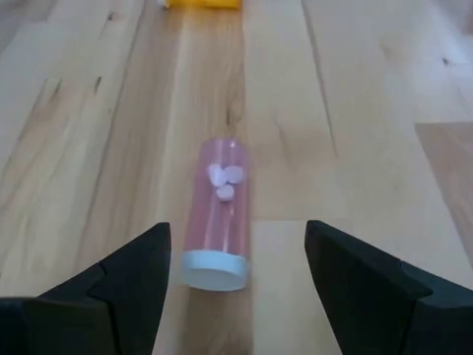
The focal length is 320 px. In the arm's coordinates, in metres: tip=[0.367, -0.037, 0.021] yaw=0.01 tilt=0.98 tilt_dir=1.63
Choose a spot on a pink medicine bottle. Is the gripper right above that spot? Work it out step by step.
Pink medicine bottle: at (220, 211)
Where the gripper would land: (237, 261)
Offset right in the picture ≈ -0.007 m
Offset up in the picture ≈ 0.024 m
Picture right, in the arm's axes = (cos(yaw), sin(yaw)) = (cos(0.01), sin(0.01)) = (1.000, 0.010)
Picture up, in the arm's axes = (-sin(yaw), cos(yaw)) = (-0.010, 1.000)
Move = offset right × picture right + offset up × picture up = -0.007 × (1.000, 0.010) + 0.024 × (-0.010, 1.000) = (-0.007, 0.024) m
New position = tip + move = (0.367, -0.037) + (-0.007, 0.024) = (0.360, -0.013) m
Distance to move = √((-0.007)² + 0.024²) = 0.025 m
Lined up (within 0.02 m)? 0.025 ≥ 0.02, so no
